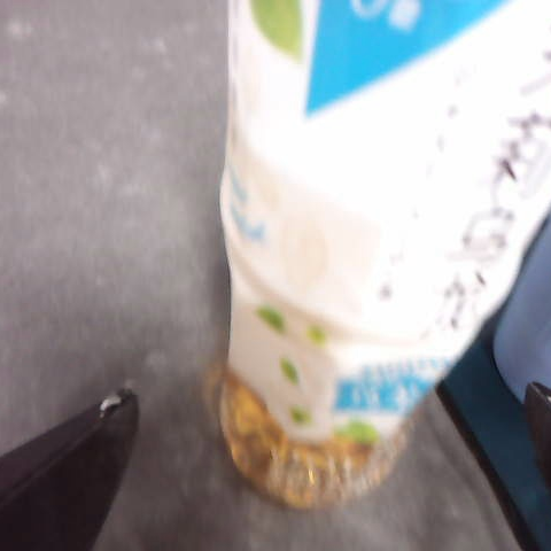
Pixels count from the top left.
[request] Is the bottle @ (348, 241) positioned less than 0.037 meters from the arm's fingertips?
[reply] No
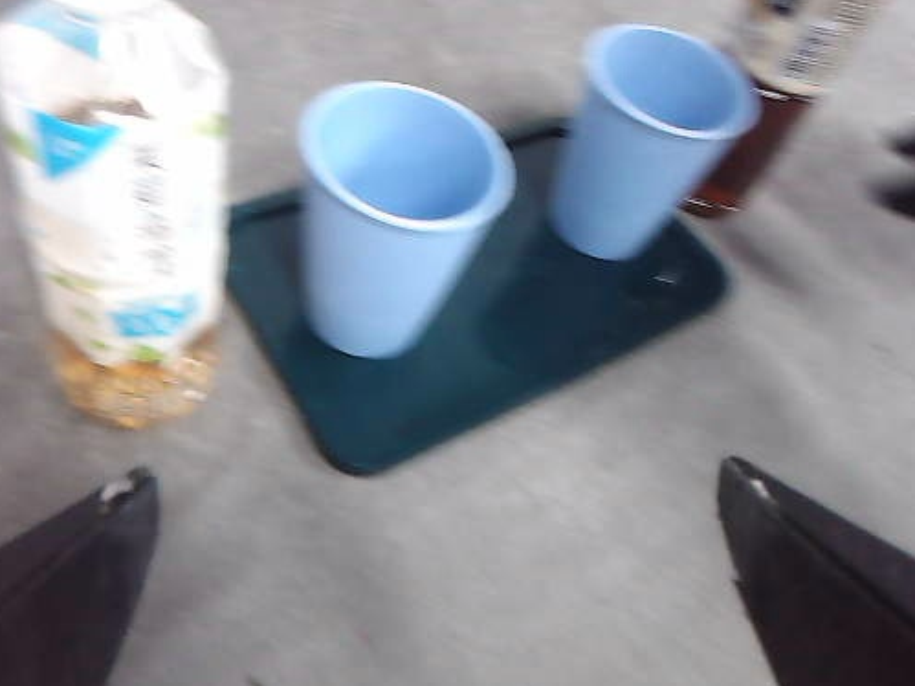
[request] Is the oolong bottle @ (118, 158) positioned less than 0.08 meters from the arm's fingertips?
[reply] No
